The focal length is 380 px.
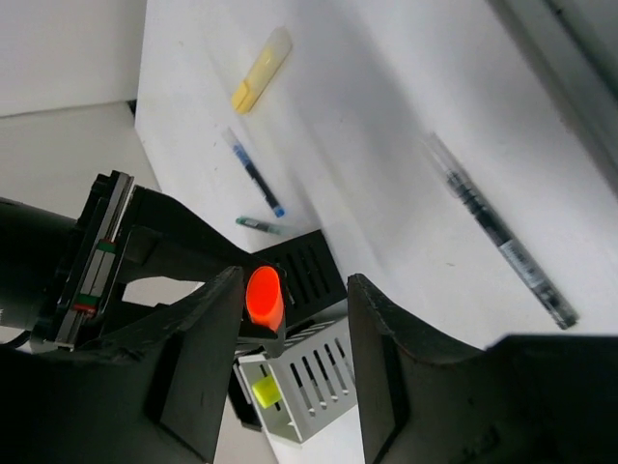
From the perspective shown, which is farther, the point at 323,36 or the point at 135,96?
the point at 135,96

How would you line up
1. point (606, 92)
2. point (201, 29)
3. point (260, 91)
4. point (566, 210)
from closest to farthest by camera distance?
1. point (606, 92)
2. point (566, 210)
3. point (260, 91)
4. point (201, 29)

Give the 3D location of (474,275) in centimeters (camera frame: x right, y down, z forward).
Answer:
(11.4, 2.8, 25.9)

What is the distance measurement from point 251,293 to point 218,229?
0.450 metres

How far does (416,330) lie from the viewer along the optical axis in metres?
0.086

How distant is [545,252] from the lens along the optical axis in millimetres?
217

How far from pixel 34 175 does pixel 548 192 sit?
2.721 ft

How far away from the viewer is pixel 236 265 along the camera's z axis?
0.187m

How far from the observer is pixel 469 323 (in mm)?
274

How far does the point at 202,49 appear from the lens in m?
0.480

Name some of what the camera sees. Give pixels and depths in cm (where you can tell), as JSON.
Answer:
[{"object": "table", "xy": [386, 145], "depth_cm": 28.8}, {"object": "clear-barrelled pen", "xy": [497, 231]}]

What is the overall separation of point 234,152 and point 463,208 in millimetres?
324

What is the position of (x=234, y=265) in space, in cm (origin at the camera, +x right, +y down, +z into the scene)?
(-3.7, 1.5, 18.7)

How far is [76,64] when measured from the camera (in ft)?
2.319

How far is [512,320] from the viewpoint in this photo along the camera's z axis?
24.6cm

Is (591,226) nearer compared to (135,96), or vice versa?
(591,226)

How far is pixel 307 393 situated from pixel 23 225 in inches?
9.86

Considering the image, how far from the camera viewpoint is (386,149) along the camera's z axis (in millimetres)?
289
